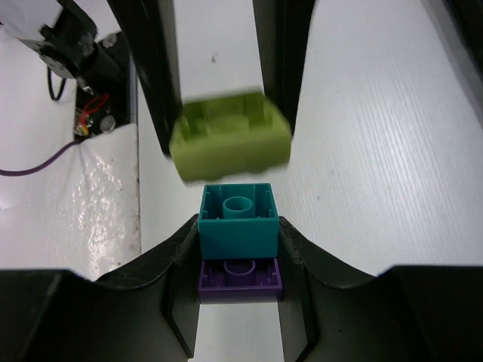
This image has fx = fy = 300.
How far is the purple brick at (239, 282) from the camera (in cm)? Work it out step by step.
Real span ≈ 1.7 cm
Endpoints: (239, 260), (240, 302)
Span in the image = √((240 − 239)² + (302 − 260)²) = 42 px
Distance = focal length × real span ÷ span in the image = 300 × 1.7 ÷ 42 = 12.1 cm
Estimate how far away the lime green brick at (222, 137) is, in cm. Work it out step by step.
Real span ≈ 3.2 cm
Endpoints: (170, 146), (289, 127)
Span in the image = √((289 − 170)² + (146 − 127)²) = 121 px
Distance = focal length × real span ÷ span in the image = 300 × 3.2 ÷ 121 = 7.9 cm
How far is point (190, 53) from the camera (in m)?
0.469
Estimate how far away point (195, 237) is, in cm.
11.7
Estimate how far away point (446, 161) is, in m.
0.301
